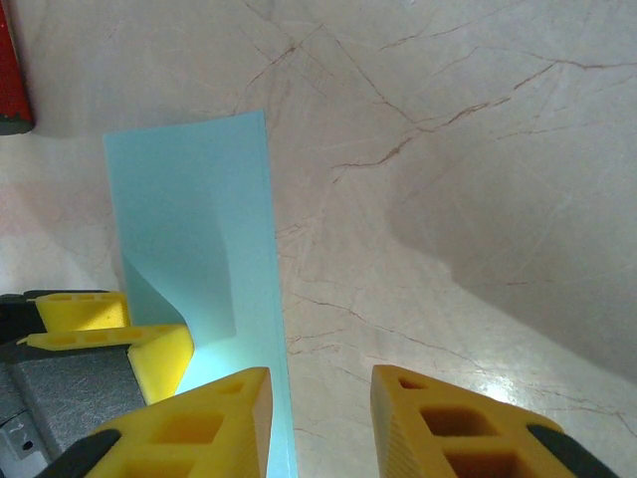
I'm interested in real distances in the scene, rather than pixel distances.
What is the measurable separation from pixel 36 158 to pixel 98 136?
102mm

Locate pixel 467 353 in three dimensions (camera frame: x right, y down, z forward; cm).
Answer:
(4.6, 3.4, 11.6)

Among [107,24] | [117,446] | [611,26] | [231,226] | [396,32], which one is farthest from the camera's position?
[107,24]

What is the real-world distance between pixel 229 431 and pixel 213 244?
117 mm

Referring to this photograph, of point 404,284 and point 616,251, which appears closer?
point 616,251

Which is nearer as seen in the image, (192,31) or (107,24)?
(192,31)

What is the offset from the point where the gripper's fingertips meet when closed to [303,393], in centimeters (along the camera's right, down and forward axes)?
(-0.6, 2.8, 6.8)

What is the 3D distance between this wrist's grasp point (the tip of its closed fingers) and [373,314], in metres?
0.046

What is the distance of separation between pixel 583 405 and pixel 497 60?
0.092 metres

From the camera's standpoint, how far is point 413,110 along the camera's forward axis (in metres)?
0.115

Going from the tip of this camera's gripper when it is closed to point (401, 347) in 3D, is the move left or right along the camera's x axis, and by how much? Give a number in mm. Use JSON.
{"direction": "right", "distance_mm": 28}

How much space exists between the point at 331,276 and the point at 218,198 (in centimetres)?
6.2

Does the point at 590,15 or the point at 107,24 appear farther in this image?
the point at 107,24

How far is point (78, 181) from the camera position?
255 millimetres

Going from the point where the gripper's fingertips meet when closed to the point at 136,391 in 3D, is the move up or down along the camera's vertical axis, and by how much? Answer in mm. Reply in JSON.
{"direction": "down", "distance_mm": 23}

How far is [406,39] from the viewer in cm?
11.2

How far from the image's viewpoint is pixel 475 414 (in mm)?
69

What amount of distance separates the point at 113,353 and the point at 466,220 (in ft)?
0.425

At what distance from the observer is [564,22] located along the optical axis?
3.54 inches

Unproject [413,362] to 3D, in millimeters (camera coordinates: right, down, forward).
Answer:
(33, 40, 128)

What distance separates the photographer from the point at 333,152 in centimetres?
13.3

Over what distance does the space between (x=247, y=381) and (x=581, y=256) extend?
85 mm

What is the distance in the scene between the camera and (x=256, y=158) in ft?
0.507

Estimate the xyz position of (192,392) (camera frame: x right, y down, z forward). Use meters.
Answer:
(-0.024, 0.030, 0.078)

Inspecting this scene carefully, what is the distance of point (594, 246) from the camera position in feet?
0.306

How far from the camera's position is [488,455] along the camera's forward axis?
0.058m

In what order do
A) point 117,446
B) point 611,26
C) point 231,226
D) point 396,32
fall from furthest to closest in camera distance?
point 231,226
point 396,32
point 611,26
point 117,446
